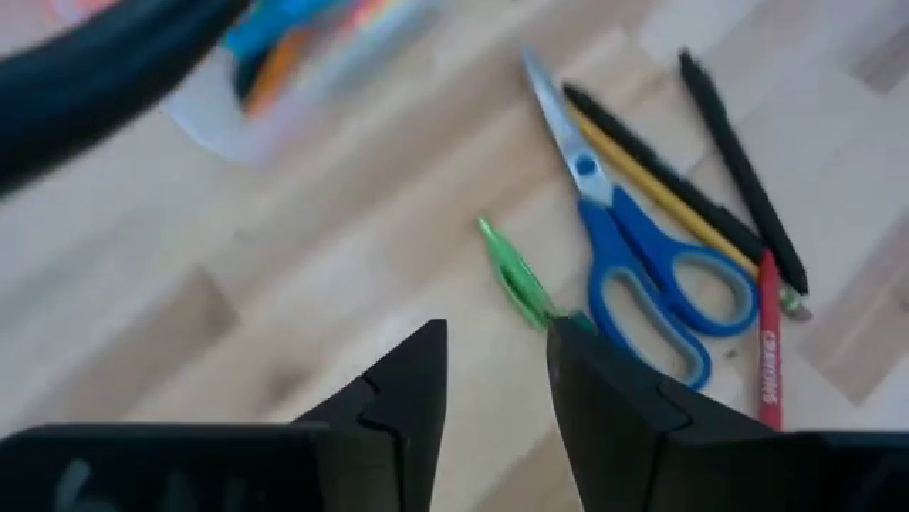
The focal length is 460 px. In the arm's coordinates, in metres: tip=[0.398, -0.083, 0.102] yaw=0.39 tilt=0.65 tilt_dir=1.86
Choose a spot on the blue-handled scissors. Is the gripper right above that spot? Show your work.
Blue-handled scissors: at (634, 249)
Where the gripper would land: (464, 370)
Error right in the image: about 0.083 m
Error up in the image: about 0.057 m
Image right, in the arm's axes = (cos(yaw), sin(yaw)) = (cos(0.39), sin(0.39)) = (0.925, 0.380)
Image up, in the arm's axes = (-sin(yaw), cos(yaw)) = (-0.380, 0.925)
Move = error right * image right + error up * image up = 0.083 * (0.925, 0.380) + 0.057 * (-0.380, 0.925) = (0.055, 0.084) m
Goal = tip + move = (0.398, -0.083) + (0.055, 0.084) = (0.453, 0.001) m
Length of the move = sqrt(0.055^2 + 0.084^2) = 0.100 m
Lined up (within 0.02 m)? 0.100 >= 0.02, so no
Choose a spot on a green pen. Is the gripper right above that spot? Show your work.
Green pen: at (514, 273)
Where the gripper would land: (464, 370)
Error right in the image: about 0.024 m
Error up in the image: about 0.044 m
Image right, in the arm's axes = (cos(yaw), sin(yaw)) = (cos(0.39), sin(0.39)) = (0.925, 0.380)
Image up, in the arm's axes = (-sin(yaw), cos(yaw)) = (-0.380, 0.925)
Move = error right * image right + error up * image up = 0.024 * (0.925, 0.380) + 0.044 * (-0.380, 0.925) = (0.005, 0.050) m
Goal = tip + move = (0.398, -0.083) + (0.005, 0.050) = (0.403, -0.033) m
Length of the move = sqrt(0.005^2 + 0.050^2) = 0.050 m
Lined up (within 0.02 m)? 0.050 >= 0.02, so no
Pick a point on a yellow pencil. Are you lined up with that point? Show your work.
Yellow pencil: at (656, 191)
Where the gripper would land: (464, 370)
Error right in the image: about 0.099 m
Error up in the image: about 0.088 m
Image right, in the arm's axes = (cos(yaw), sin(yaw)) = (cos(0.39), sin(0.39)) = (0.925, 0.380)
Image up, in the arm's axes = (-sin(yaw), cos(yaw)) = (-0.380, 0.925)
Move = error right * image right + error up * image up = 0.099 * (0.925, 0.380) + 0.088 * (-0.380, 0.925) = (0.058, 0.119) m
Goal = tip + move = (0.398, -0.083) + (0.058, 0.119) = (0.456, 0.036) m
Length of the move = sqrt(0.058^2 + 0.119^2) = 0.132 m
Lined up (within 0.02 m)? 0.132 >= 0.02, so no
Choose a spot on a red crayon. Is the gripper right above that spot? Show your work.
Red crayon: at (769, 334)
Where the gripper would land: (464, 370)
Error right in the image: about 0.142 m
Error up in the image: about 0.014 m
Image right, in the arm's axes = (cos(yaw), sin(yaw)) = (cos(0.39), sin(0.39)) = (0.925, 0.380)
Image up, in the arm's axes = (-sin(yaw), cos(yaw)) = (-0.380, 0.925)
Move = error right * image right + error up * image up = 0.142 * (0.925, 0.380) + 0.014 * (-0.380, 0.925) = (0.126, 0.067) m
Goal = tip + move = (0.398, -0.083) + (0.126, 0.067) = (0.524, -0.016) m
Length of the move = sqrt(0.126^2 + 0.067^2) = 0.143 m
Lined up (within 0.02 m)? 0.143 >= 0.02, so no
